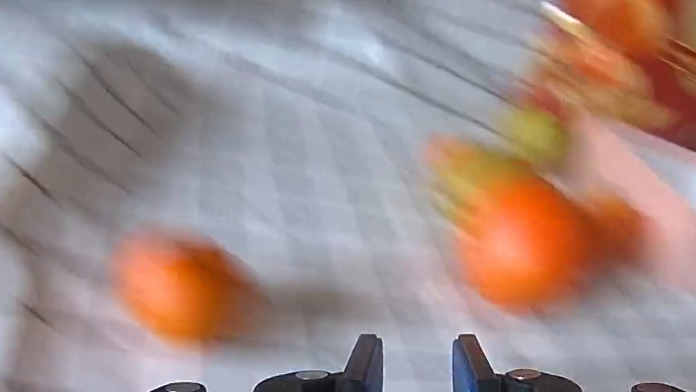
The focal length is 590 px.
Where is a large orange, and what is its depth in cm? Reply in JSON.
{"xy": [522, 245], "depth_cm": 31.2}
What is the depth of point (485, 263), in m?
0.326
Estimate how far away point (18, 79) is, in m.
0.282
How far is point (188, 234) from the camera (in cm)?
29.6
